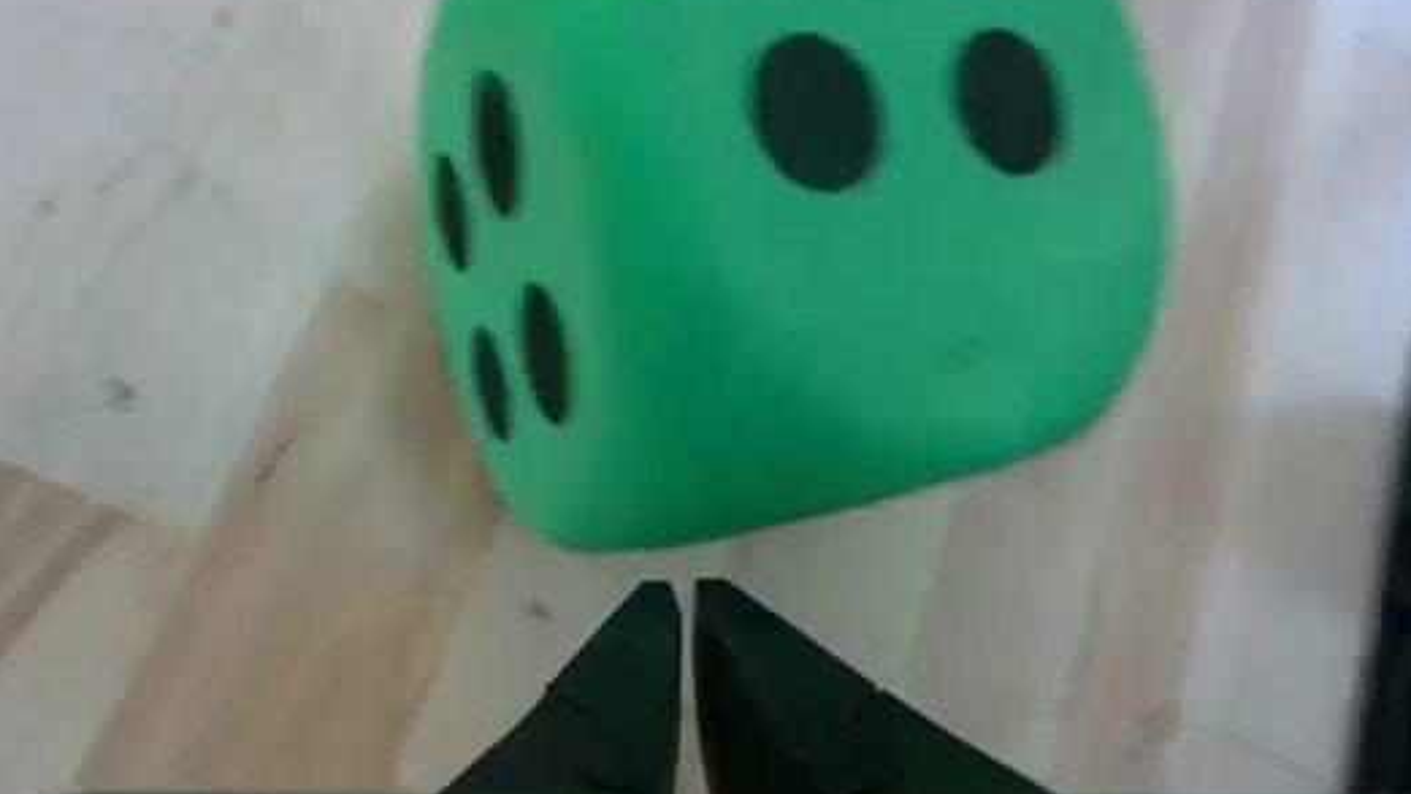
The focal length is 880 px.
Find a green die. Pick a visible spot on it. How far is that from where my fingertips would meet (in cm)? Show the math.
Where the fingertips would meet: pixel (690, 612), depth ≈ 11.0 cm
Green die: pixel (797, 182), depth ≈ 8.5 cm
Forward = object depth − fingertip depth = 8.5 − 11.0 = -2.5 cm
Right of the fingertips ≈ 0.8 cm
Down from the fingertips ≈ -4.6 cm
Distance = √(forward² + right² + down²) = √((-2.5)² + 0.8² + (-4.6)²) = 5.3 cm
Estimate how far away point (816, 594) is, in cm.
17.6
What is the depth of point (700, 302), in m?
0.083
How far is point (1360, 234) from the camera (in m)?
0.249
